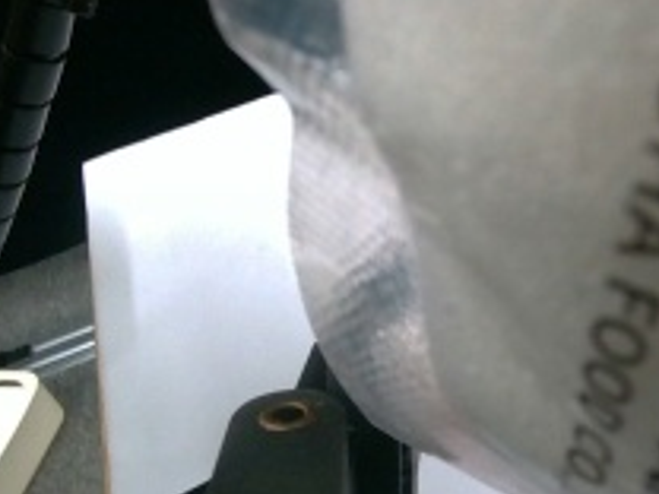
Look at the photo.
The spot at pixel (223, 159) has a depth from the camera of 0.367 meters.
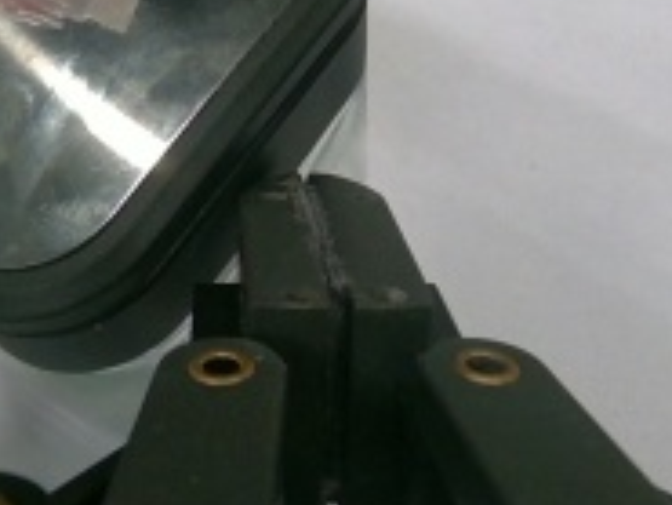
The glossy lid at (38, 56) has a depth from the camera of 0.090 meters.
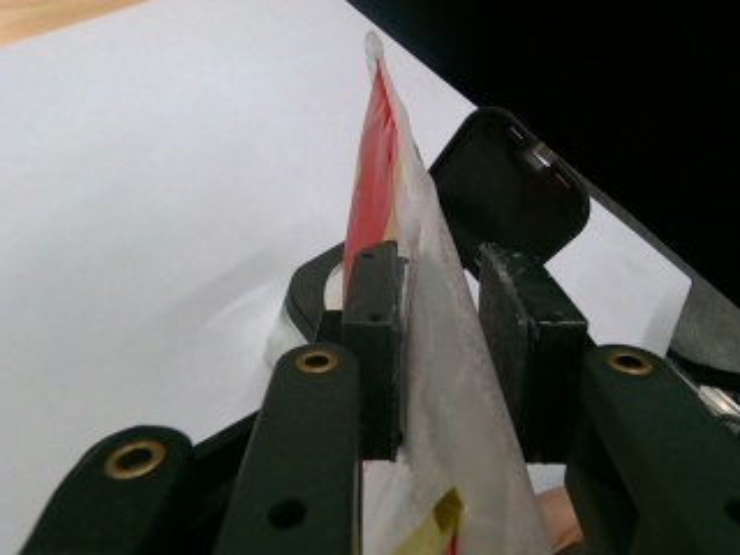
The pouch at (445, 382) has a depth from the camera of 0.081 meters.
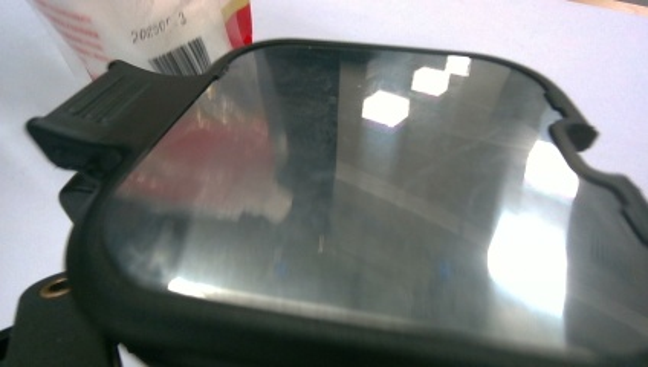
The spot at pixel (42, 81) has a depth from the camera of 0.223 meters.
